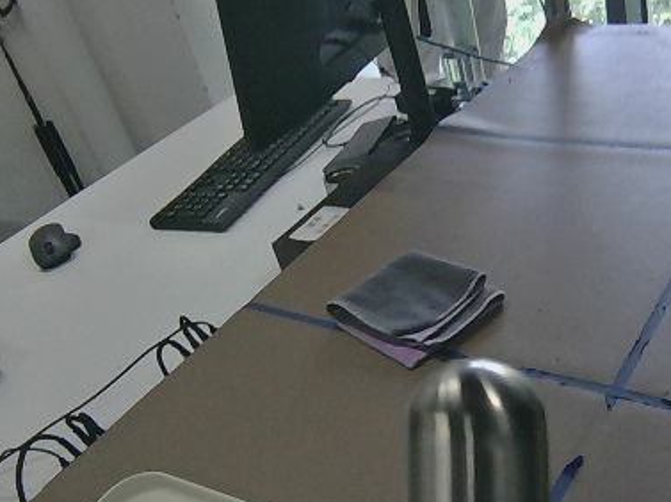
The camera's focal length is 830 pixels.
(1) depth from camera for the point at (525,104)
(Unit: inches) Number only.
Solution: 43.7
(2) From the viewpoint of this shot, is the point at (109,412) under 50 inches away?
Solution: Yes
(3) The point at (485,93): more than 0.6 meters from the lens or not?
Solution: Yes
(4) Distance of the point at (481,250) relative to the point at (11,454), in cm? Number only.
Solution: 52.7
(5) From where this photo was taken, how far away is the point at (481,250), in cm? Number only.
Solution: 83.9
